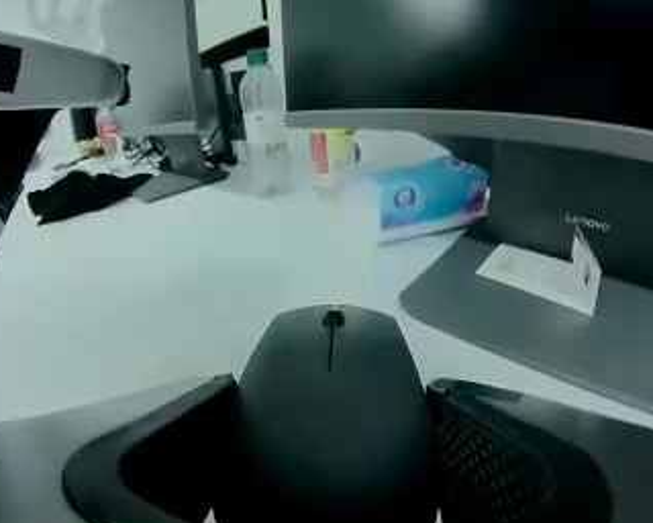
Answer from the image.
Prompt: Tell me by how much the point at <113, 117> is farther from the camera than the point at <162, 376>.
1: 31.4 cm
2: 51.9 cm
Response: 2

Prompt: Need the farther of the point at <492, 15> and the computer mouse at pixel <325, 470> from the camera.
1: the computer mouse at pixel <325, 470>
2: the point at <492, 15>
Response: 2

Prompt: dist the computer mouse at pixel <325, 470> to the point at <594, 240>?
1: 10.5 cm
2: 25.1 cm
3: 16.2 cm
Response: 2

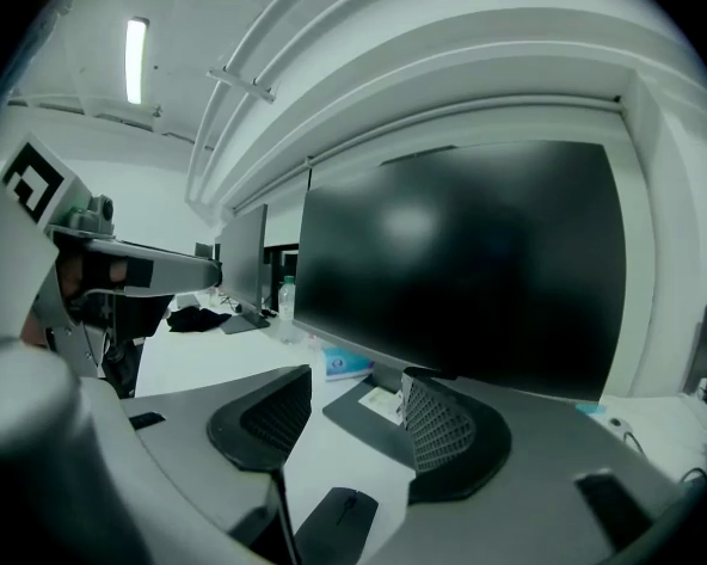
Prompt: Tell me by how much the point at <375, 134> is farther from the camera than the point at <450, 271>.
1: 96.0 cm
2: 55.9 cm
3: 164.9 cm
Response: 2

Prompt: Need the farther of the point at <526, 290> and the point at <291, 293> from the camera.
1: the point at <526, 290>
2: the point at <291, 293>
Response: 2

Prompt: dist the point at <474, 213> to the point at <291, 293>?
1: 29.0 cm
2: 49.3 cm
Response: 2

